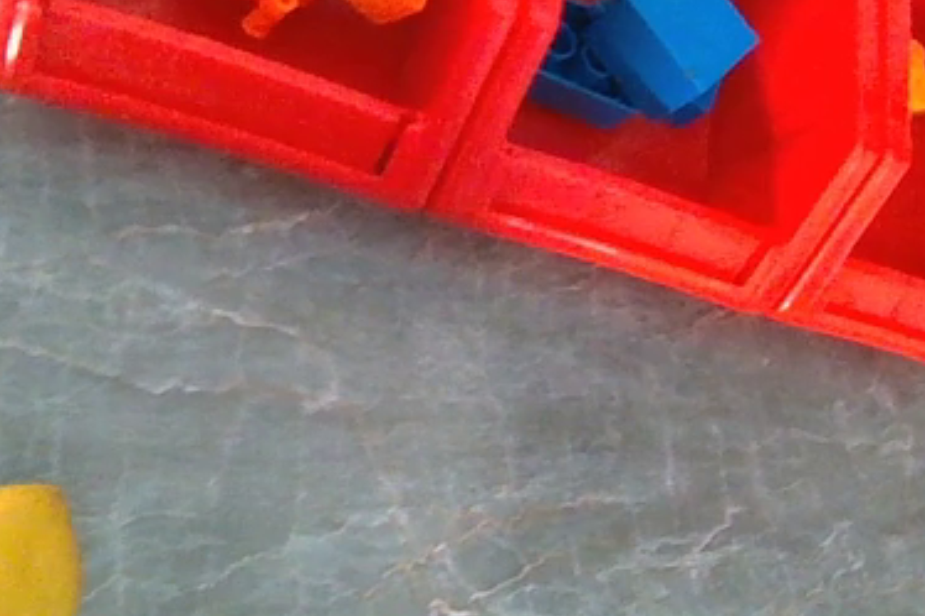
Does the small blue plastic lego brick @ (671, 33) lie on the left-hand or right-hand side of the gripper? right
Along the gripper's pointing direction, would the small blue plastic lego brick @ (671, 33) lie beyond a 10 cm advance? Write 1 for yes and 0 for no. 1
